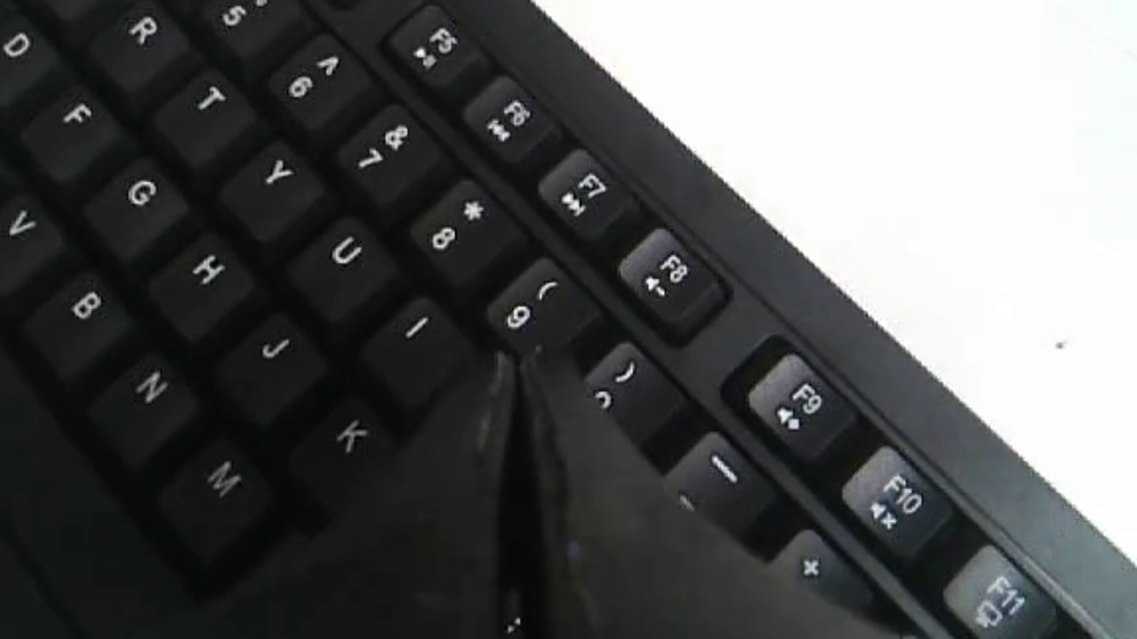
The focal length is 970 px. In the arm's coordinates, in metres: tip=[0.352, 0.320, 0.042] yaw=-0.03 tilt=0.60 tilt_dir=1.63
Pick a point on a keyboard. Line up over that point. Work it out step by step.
Keyboard: at (230, 141)
Spot straight below the gripper: (520, 467)
Offset right in the image ≈ -0.051 m
Offset up in the image ≈ 0.055 m
Image right, in the arm's axes = (cos(yaw), sin(yaw)) = (cos(-0.03), sin(-0.03)) = (1.000, -0.030)
Image up, in the arm's axes = (-sin(yaw), cos(yaw)) = (0.030, 1.000)
Move = offset right × image right + offset up × image up = -0.051 × (1.000, -0.030) + 0.055 × (0.030, 1.000) = (-0.049, 0.057) m
Goal = tip + move = (0.352, 0.320) + (-0.049, 0.057) = (0.303, 0.377) m
Distance to move = √((-0.049)² + 0.057²) = 0.075 m
Lined up to begin with (within 0.02 m)? 0.075 ≥ 0.02, so no
